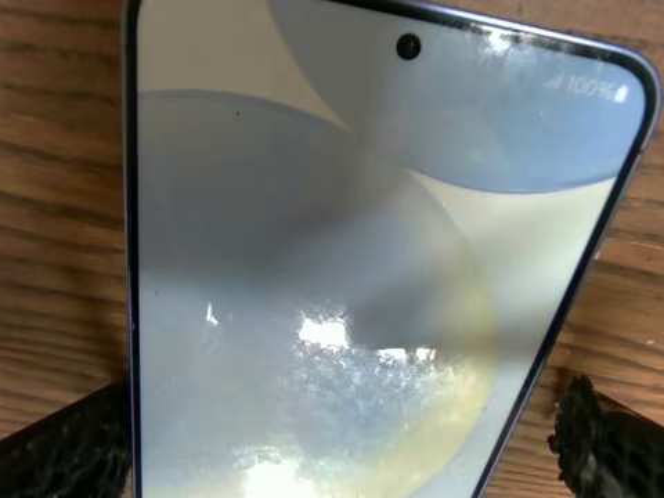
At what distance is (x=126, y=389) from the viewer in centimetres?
9.3

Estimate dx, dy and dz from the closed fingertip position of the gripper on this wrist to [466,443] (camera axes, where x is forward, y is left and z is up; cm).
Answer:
(0.1, -2.5, -0.8)

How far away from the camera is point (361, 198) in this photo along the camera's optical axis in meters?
0.070

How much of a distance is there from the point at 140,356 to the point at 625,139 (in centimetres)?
9.0

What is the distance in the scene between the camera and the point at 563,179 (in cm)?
6.8

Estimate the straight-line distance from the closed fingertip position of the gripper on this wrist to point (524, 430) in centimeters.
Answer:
4.2

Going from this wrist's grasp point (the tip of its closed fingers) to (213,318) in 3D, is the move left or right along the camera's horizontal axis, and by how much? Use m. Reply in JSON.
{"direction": "left", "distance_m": 0.025}

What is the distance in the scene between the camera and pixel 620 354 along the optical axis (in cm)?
9.1

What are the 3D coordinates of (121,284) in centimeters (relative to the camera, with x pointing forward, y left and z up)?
(8.6, 3.9, -0.7)

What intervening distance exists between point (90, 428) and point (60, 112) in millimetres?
54

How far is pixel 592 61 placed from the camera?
6.0 cm

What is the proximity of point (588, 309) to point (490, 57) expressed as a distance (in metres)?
0.055

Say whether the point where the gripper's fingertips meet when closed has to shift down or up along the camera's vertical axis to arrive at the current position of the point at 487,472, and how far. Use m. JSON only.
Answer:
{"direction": "down", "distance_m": 0.017}

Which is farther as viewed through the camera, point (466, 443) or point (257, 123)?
point (466, 443)

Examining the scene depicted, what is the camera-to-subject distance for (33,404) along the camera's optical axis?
0.099 meters

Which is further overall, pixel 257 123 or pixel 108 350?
pixel 108 350

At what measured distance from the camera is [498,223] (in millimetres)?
72

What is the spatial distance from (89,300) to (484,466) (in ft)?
0.298

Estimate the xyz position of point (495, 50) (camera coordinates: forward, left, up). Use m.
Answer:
(0.061, -0.023, 0.027)

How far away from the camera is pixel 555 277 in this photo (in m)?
0.077

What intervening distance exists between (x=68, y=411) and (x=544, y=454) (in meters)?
0.102

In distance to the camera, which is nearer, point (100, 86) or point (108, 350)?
point (100, 86)

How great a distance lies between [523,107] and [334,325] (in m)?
0.047

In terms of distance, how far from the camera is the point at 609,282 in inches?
3.30

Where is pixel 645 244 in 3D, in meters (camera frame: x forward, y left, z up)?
(0.080, -0.058, 0.001)
